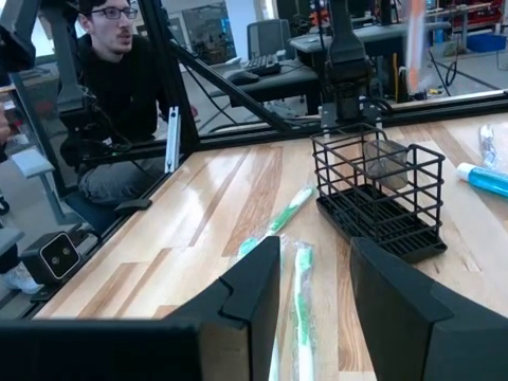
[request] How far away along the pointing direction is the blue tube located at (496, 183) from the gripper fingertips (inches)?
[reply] The blue tube located at (496, 183): 11.5in.
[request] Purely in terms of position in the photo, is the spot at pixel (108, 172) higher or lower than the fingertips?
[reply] The spot at pixel (108, 172) is higher in the photo.
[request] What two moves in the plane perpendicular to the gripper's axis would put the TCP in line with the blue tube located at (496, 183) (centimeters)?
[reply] Move 24.6cm to the right and 7.8cm down.
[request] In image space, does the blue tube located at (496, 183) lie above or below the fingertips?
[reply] In the photo, the blue tube located at (496, 183) is above the fingertips.
